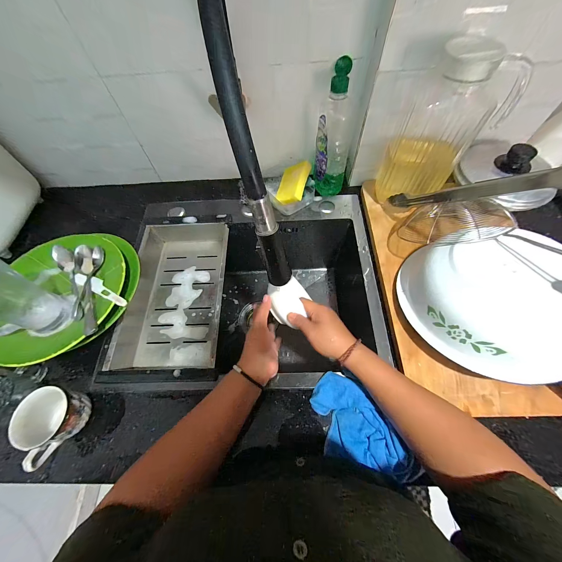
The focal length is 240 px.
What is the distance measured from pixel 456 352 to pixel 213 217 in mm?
525

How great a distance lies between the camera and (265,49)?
1.341 ft

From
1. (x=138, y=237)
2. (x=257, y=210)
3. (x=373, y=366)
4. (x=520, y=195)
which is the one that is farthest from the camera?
(x=138, y=237)

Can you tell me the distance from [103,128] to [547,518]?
86.1cm

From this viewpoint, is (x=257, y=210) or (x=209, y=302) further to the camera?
(x=209, y=302)

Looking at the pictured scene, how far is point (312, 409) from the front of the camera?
384 mm

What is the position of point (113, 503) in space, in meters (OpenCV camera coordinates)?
(-0.182, 0.240, 0.260)

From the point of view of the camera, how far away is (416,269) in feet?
1.450

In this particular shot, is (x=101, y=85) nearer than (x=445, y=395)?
No

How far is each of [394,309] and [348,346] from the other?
14.1 centimetres

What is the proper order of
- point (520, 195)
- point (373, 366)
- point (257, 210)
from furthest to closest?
point (520, 195)
point (373, 366)
point (257, 210)

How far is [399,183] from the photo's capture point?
1.889 ft

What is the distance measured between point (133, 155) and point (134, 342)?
1.407 ft

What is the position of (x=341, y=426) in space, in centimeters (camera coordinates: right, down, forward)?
(9.2, 22.0, 36.5)

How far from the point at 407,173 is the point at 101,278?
675 millimetres

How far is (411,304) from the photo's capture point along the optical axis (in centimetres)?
40.9

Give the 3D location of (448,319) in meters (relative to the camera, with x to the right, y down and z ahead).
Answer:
(0.240, 0.055, 0.345)

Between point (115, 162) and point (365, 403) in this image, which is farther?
point (115, 162)

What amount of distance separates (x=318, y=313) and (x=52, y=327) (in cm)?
43.8

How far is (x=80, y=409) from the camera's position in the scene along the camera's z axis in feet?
1.188

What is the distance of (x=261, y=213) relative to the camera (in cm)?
26.1

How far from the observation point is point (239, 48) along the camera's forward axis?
0.401m

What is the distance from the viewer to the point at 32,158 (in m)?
0.551
